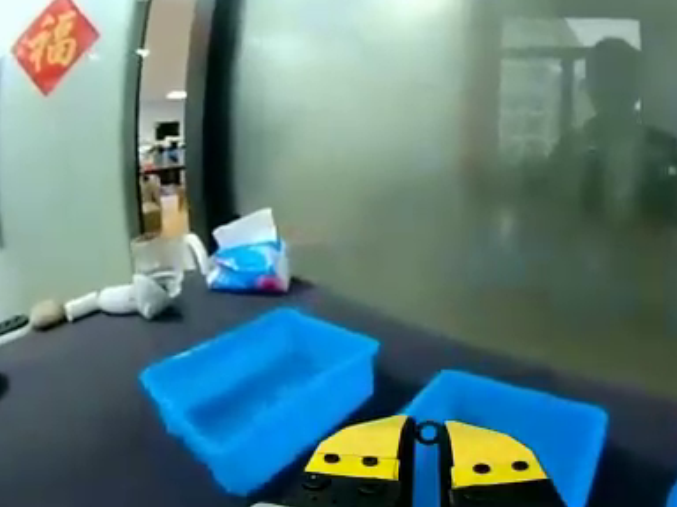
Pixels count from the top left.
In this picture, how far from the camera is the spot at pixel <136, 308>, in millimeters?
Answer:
That's 473 millimeters.
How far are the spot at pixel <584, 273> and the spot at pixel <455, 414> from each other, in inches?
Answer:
About 7.1 inches, straight-line.
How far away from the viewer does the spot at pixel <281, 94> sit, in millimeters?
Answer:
Estimated at 558 millimeters.
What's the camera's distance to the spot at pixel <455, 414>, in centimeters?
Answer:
The depth is 23.7 centimeters.
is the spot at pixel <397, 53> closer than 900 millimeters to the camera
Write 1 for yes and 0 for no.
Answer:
1
